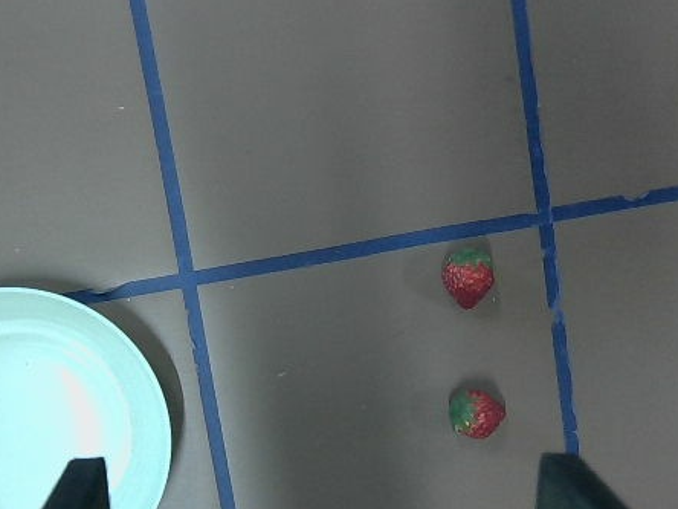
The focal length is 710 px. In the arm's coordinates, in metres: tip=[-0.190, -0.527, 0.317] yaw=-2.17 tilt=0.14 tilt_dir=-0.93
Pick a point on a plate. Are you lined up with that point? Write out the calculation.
Plate: at (8, 382)
Where the gripper would land: (279, 323)
Gap right in the image ≈ -0.171 m
Gap up in the image ≈ -0.035 m
Image right, in the arm's axes = (cos(yaw), sin(yaw)) = (cos(-2.17), sin(-2.17)) = (-0.564, -0.826)
Image up, in the arm's axes = (-sin(yaw), cos(yaw)) = (0.826, -0.564)
Move = gap right * image right + gap up * image up = -0.171 * (-0.564, -0.826) + (-0.035) * (0.826, -0.564) = (0.068, 0.161) m
Goal = tip + move = (-0.190, -0.527) + (0.068, 0.161) = (-0.122, -0.366) m
Length of the move = sqrt(0.068^2 + 0.161^2) = 0.175 m
Lined up (within 0.02 m)? 0.175 >= 0.02, so no
